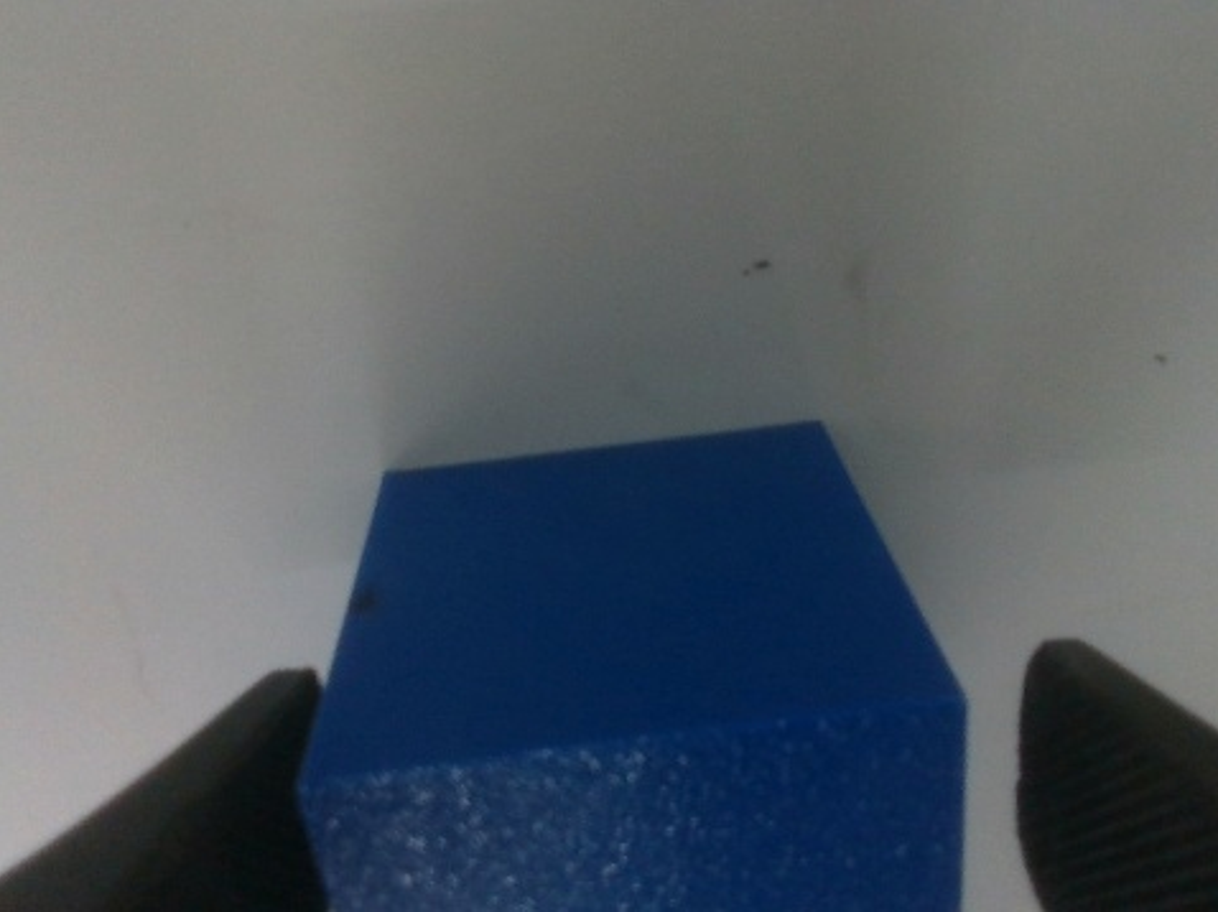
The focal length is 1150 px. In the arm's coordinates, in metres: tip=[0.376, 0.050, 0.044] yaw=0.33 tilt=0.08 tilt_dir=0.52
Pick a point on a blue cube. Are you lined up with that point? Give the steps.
Blue cube: pixel (635, 620)
Where the gripper would land: (698, 735)
Error right in the picture ≈ -0.006 m
Error up in the picture ≈ 0.020 m
Picture right, in the arm's axes = (cos(yaw), sin(yaw)) = (cos(0.33), sin(0.33)) = (0.946, 0.324)
Picture up, in the arm's axes = (-sin(yaw), cos(yaw)) = (-0.324, 0.946)
Move = error right × picture right + error up × picture up = -0.006 × (0.946, 0.324) + 0.020 × (-0.324, 0.946) = (-0.012, 0.017) m
Goal = tip + move = (0.376, 0.050) + (-0.012, 0.017) = (0.364, 0.067) m
Distance to move = √((-0.012)² + 0.017²) = 0.021 m
Lined up (within 0.02 m)? 0.021 ≥ 0.02, so no
